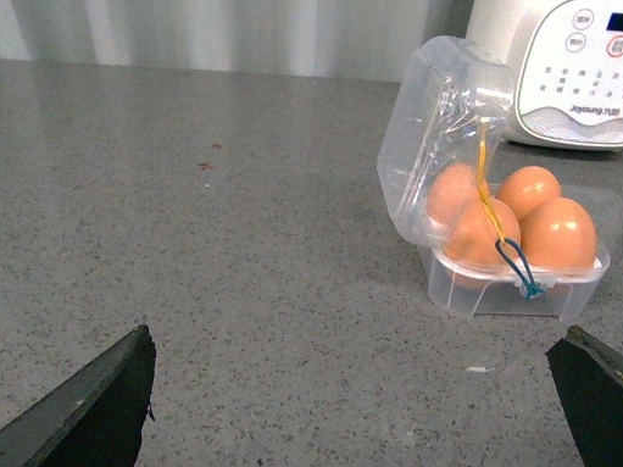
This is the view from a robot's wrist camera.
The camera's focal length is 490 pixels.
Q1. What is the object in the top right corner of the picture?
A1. A white Joyoung kitchen appliance

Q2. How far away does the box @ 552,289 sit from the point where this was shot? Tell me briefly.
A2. It's about 0.264 meters away.

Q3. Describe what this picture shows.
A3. A clear plastic container of brown eggs with its lid open sits on a speckled grey countertop beside a white appliance, with two dark gripper fingers at the bottom corners.

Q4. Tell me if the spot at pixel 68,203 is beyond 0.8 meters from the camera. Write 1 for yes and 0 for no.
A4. 0

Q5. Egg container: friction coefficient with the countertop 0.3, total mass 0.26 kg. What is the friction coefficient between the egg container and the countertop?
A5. 0.3

